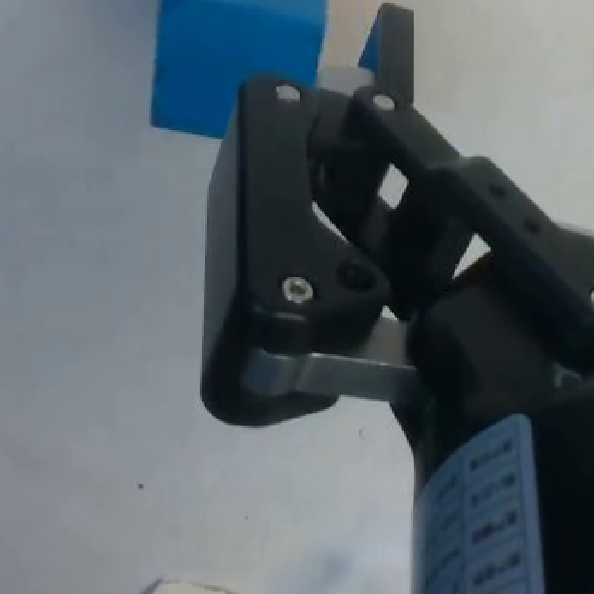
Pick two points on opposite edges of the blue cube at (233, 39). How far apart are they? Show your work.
Physical size ≈ 4.9 cm
Edges: (159, 26), (319, 56)
Size in pixels = √((319 − 159)² + (56 − 26)²) = 163 px
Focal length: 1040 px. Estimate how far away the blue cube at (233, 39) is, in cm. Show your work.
Depth = focal length × physical size ÷ size in pixels = 1040 × 4.9 ÷ 163 = 31.3 cm
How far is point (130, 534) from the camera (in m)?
0.62
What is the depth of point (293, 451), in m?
0.59
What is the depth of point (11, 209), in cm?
47.6
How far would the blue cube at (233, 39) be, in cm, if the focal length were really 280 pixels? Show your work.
Depth = focal length × physical size ÷ size in pixels = 280 × 4.9 ÷ 163 = 8.4 cm
